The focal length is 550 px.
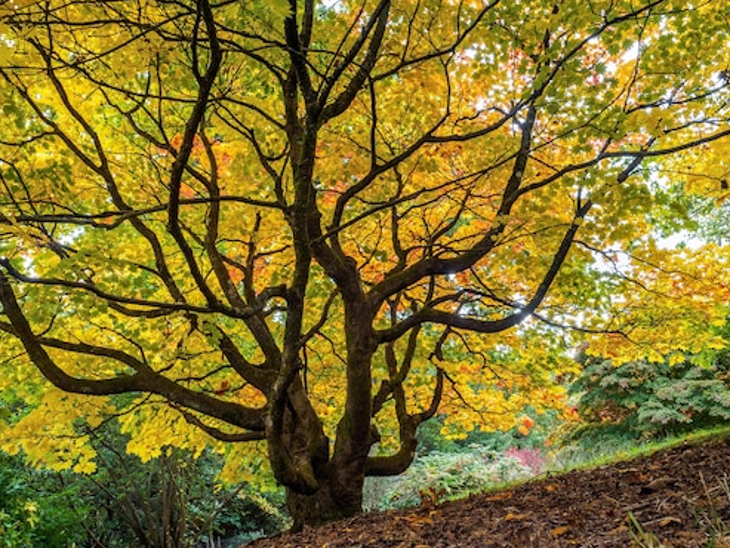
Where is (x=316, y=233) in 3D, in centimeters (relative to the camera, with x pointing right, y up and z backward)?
(-33, 28, -383)

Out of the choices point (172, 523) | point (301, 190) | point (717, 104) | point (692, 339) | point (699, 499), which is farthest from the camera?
point (172, 523)

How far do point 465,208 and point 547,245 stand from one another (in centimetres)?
94

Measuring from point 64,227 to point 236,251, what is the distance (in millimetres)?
1723

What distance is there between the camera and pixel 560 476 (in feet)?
15.0

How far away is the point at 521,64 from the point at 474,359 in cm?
356

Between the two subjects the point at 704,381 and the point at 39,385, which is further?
the point at 704,381

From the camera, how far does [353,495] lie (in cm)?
467

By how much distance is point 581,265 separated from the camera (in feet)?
15.5

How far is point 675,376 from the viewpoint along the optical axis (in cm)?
1153

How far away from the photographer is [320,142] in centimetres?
433

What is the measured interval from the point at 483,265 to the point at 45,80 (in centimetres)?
419

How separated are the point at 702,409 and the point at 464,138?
10.2 metres

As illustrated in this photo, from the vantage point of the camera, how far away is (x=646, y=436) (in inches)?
444

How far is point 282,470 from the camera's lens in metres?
4.14

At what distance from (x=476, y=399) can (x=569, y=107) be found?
149 inches

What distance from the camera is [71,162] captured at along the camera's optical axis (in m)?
5.03

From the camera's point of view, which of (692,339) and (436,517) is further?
(692,339)

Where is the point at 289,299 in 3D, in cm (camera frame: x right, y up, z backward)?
(-45, -15, -340)

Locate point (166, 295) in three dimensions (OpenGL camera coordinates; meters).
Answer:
(-2.13, -0.22, -6.11)

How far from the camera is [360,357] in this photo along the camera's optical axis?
441cm

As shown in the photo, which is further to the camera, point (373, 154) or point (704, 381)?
point (704, 381)

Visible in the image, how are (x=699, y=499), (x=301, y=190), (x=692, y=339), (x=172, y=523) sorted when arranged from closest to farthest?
(x=699, y=499), (x=301, y=190), (x=692, y=339), (x=172, y=523)
